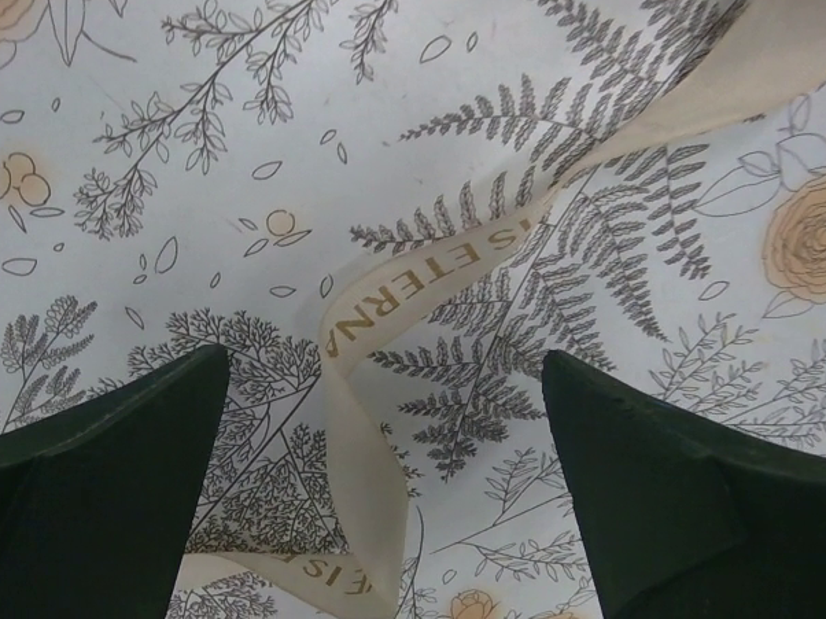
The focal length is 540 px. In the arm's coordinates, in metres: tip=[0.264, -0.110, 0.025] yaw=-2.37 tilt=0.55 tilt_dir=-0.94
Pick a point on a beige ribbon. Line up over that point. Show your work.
Beige ribbon: at (778, 52)
Spot straight below the gripper: (381, 347)
Error right in the image: about 0.101 m
Error up in the image: about 0.080 m
Image right, in the arm's axes = (cos(yaw), sin(yaw)) = (cos(-2.37), sin(-2.37)) = (-0.717, -0.697)
Image up, in the arm's axes = (-sin(yaw), cos(yaw)) = (0.697, -0.717)
Move = error right * image right + error up * image up = 0.101 * (-0.717, -0.697) + 0.080 * (0.697, -0.717) = (-0.017, -0.128) m
Goal = tip + move = (0.264, -0.110) + (-0.017, -0.128) = (0.247, -0.238) m
Distance to move = sqrt((-0.017)^2 + (-0.128)^2) = 0.129 m
Lined up already (within 0.02 m)? 0.129 >= 0.02, so no
